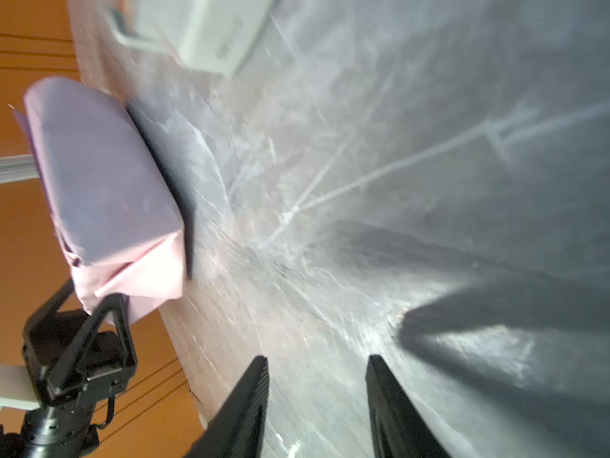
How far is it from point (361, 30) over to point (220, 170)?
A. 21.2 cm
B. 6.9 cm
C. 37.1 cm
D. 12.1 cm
D.
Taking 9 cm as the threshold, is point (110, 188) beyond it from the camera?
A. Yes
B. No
A.
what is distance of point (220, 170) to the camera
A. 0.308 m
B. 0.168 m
B.
